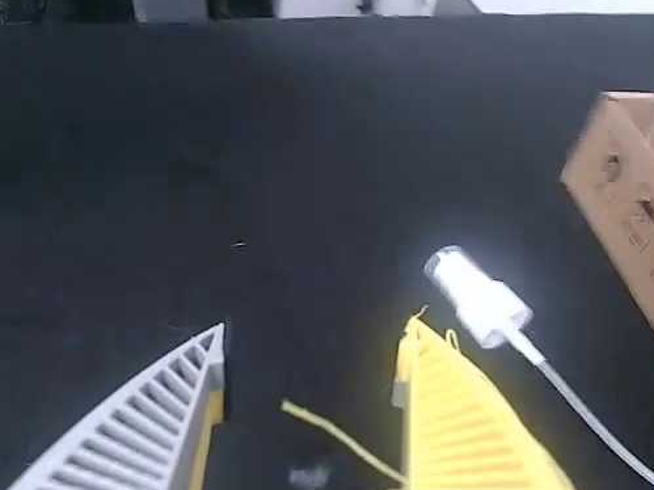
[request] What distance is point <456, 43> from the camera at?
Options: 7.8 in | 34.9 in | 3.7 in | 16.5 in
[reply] 16.5 in
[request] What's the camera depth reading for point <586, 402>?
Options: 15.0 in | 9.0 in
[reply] 9.0 in
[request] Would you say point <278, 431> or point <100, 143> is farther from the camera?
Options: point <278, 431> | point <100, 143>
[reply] point <100, 143>
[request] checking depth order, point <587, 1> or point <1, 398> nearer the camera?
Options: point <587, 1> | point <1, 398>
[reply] point <1, 398>
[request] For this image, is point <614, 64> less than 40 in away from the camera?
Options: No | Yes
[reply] Yes
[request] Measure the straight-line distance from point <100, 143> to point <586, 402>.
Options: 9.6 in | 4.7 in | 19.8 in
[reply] 9.6 in
